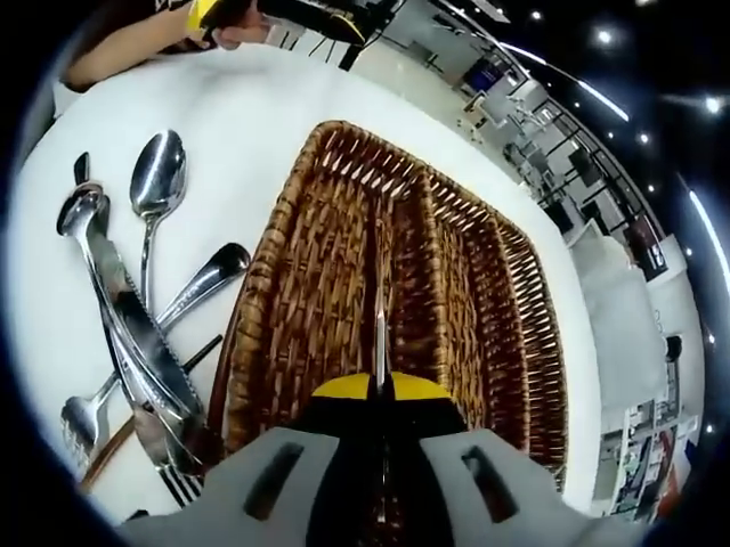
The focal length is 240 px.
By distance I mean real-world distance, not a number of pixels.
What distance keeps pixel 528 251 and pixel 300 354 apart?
254 mm

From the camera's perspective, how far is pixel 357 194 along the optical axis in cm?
18.6

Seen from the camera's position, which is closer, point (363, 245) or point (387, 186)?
point (363, 245)

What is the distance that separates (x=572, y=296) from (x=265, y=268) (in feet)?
2.102

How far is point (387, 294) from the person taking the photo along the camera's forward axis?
0.157m

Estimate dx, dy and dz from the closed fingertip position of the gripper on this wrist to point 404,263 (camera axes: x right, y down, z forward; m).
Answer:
(0.006, -0.056, 0.030)

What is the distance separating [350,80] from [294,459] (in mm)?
463

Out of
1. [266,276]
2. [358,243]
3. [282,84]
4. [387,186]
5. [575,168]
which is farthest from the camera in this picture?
[575,168]

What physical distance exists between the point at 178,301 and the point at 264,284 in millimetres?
69

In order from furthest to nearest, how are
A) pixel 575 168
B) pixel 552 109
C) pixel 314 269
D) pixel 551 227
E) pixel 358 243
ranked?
pixel 552 109, pixel 575 168, pixel 551 227, pixel 358 243, pixel 314 269

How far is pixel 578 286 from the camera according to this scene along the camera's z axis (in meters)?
0.546

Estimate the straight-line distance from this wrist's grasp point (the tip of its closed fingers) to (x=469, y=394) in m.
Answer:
0.075

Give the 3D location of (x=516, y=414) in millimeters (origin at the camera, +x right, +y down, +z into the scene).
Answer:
(98, 107, 126)

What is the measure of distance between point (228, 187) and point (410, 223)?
0.132 metres

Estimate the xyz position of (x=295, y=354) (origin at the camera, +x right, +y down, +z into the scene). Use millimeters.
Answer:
(-42, 46, 112)

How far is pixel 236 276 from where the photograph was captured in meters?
0.117

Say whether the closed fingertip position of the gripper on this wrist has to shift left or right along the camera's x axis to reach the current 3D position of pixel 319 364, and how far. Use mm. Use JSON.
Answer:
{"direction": "left", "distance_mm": 42}

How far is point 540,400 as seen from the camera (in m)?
0.168

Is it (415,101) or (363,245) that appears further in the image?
(415,101)

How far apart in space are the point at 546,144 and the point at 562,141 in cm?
38.6

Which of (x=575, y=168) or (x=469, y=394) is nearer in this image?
(x=469, y=394)

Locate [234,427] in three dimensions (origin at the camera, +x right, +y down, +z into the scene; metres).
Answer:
(-0.042, 0.048, 0.049)

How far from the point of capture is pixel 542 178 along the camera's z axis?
3.783 m

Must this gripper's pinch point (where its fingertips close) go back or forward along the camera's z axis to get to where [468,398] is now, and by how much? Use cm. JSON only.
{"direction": "forward", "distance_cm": 2.3}

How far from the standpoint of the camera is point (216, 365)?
3.66 inches

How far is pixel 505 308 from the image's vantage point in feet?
0.560

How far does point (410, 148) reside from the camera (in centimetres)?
29.1
